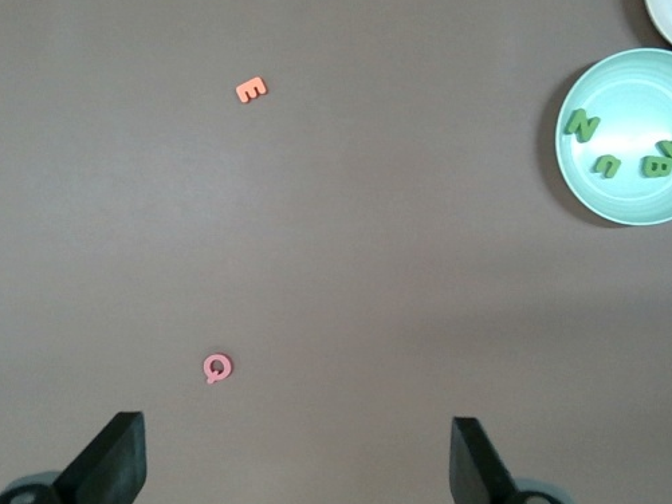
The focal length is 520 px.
how far away is pixel (336, 312) from the camera in this shot
Answer in cm. Format: JSON
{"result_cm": 62.9}
distance camera pixel (550, 499)
Answer in cm. Format: JSON
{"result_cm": 10.7}
Pixel (550, 499) to pixel (604, 318), how far (cm)? Format: JSON
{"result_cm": 59.0}
Quick one: depth of pixel (604, 318) (cm)? Format: JSON
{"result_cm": 62.6}
How far does pixel (48, 195) sit from pixel (216, 475) (cm)? Format: JSON
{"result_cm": 40.1}
Give me the range from the camera to pixel (488, 81). Answer in cm. Format: JSON
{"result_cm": 60.7}
